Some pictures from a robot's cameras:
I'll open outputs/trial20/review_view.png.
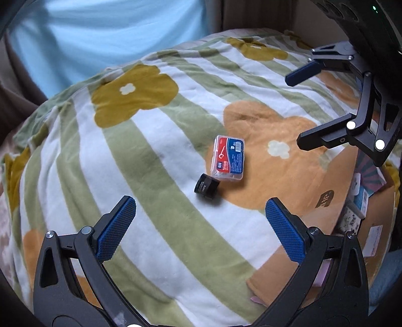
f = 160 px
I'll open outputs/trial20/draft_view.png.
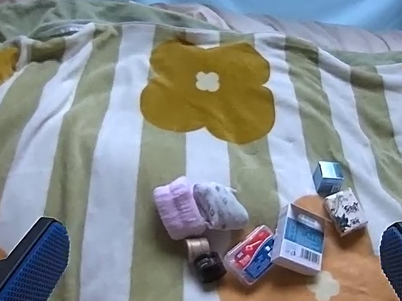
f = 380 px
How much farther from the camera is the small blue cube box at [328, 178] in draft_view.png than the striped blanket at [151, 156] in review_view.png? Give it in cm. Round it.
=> 29
